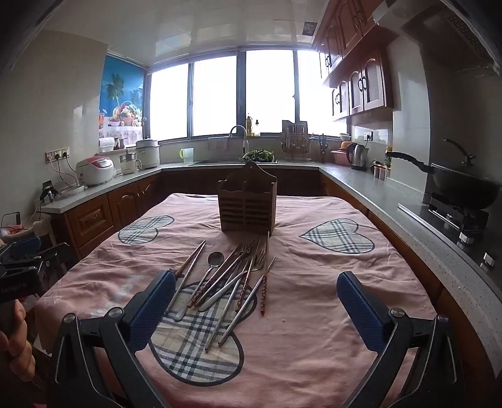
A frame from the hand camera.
Q1. If the image were flipped top to bottom before planning, on which side, right or left, would the rice cooker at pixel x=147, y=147 appear?
A1. left

Q2. Is the claim 'the rice cooker is not on the left side of the photo' correct?
A2. no

